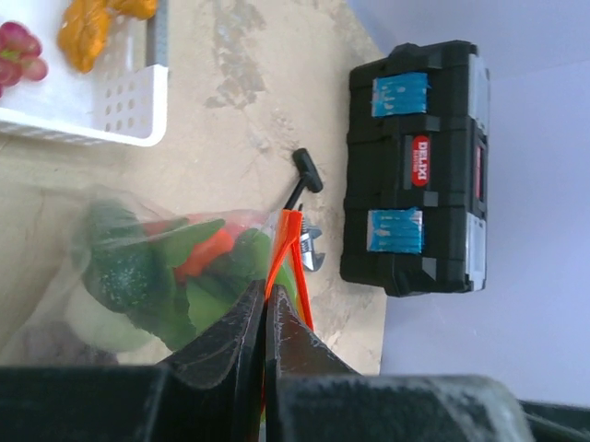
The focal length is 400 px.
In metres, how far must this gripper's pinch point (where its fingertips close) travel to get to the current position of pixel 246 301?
0.032

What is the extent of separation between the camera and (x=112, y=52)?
1.060ft

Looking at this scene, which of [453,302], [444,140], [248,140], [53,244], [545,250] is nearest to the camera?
[53,244]

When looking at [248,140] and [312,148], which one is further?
[312,148]

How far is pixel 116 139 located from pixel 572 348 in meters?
0.834

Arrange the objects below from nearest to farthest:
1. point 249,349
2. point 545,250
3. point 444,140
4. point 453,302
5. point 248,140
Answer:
point 249,349 < point 248,140 < point 444,140 < point 545,250 < point 453,302

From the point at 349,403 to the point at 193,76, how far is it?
45.6 cm

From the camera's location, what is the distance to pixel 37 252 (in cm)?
30.8

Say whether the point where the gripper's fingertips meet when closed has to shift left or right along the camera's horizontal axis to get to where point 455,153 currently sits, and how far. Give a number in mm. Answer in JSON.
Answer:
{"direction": "right", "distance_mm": 255}

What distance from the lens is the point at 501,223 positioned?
33.34 inches

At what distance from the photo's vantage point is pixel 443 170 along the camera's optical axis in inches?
24.11

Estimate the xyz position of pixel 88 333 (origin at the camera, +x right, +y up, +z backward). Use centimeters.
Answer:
(-17.8, -9.7, -33.6)

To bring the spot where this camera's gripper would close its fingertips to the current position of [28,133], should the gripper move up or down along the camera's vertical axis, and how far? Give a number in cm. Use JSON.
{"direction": "up", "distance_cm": 8.8}

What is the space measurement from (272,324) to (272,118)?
0.483 meters

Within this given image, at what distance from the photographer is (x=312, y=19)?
0.631m

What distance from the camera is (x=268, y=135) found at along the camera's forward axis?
543mm

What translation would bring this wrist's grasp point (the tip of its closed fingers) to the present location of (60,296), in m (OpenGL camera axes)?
(-0.183, -0.036, -0.172)

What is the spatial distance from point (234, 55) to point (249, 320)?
45.6 cm

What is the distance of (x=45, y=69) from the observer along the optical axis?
0.963ft

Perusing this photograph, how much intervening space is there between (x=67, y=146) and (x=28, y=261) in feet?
0.321

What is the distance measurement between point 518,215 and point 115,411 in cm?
93.6

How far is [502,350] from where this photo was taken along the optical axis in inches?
31.12

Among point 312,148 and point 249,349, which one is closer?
point 249,349

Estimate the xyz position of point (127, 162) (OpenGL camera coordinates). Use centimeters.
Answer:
(-15.8, 5.5, -37.2)

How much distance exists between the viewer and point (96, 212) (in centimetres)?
34.4

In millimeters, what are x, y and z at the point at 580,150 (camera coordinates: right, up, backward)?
(571, 141, -800)

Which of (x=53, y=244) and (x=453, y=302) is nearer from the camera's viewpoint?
(x=53, y=244)
